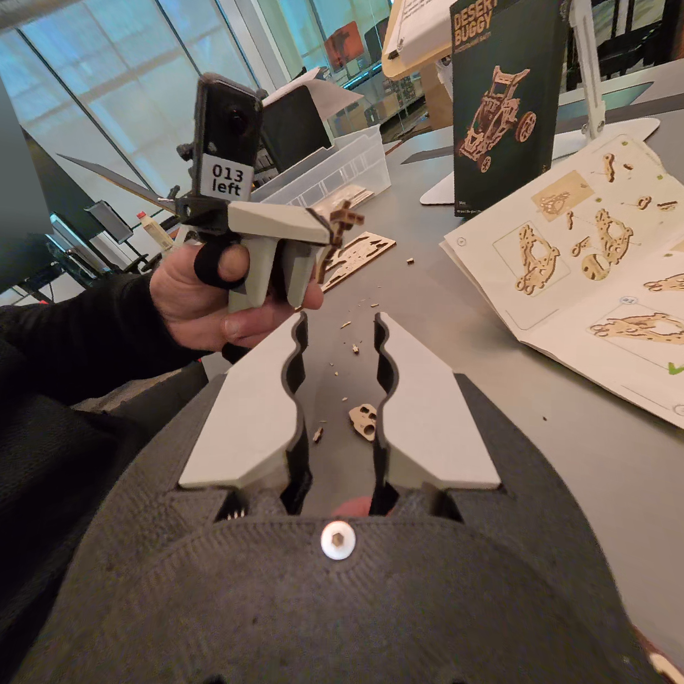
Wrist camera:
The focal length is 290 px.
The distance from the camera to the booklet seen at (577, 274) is 8 inches.
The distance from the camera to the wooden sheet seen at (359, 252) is 16 inches.
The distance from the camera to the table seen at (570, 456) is 6 inches.
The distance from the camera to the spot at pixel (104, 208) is 94 inches.
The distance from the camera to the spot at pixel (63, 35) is 129 inches.
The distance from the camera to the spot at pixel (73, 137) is 141 inches.
